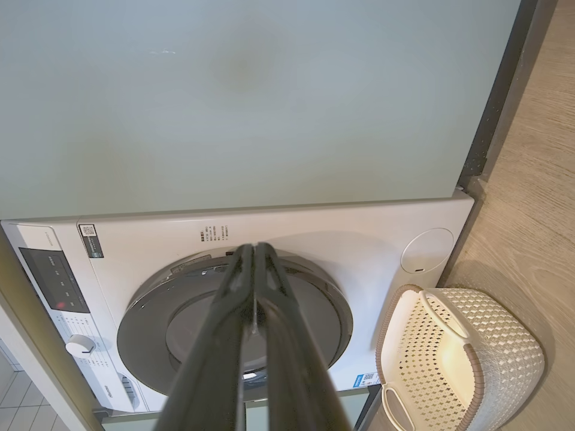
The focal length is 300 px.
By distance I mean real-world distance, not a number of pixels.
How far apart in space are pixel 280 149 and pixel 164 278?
291 millimetres

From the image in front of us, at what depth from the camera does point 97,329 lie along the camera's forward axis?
538 mm

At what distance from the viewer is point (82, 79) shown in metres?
0.332

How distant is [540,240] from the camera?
0.480 meters

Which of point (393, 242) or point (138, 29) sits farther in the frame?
point (393, 242)

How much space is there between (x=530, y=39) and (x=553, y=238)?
303mm

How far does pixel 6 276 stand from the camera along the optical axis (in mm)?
446

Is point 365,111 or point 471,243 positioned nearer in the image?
point 365,111

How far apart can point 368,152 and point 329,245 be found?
179 millimetres

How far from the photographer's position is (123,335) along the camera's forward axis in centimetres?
51.2

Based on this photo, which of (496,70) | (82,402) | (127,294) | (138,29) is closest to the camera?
(138,29)

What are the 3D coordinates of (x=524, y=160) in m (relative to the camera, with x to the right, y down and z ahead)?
(0.382, -0.090, 0.501)

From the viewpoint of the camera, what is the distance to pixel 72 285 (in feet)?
1.548

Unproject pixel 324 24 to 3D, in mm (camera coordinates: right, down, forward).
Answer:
(45, -239, 366)

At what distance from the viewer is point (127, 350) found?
1.763 ft

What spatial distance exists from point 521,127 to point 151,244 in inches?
25.13

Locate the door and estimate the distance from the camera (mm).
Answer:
(145, 324), 526 mm

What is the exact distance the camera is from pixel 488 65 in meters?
0.441
